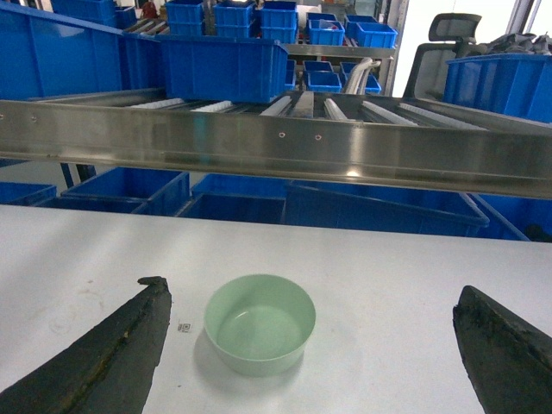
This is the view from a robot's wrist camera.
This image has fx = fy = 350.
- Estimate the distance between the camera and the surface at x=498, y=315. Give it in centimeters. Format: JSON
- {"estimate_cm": 8}
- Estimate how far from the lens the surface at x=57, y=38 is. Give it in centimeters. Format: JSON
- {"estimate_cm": 71}
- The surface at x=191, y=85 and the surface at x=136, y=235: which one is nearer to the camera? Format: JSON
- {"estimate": "surface at x=136, y=235"}
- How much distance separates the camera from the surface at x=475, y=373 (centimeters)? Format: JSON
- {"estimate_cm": 9}
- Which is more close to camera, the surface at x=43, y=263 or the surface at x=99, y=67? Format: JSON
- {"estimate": "surface at x=43, y=263"}
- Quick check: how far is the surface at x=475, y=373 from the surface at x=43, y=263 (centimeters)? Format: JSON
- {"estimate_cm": 56}
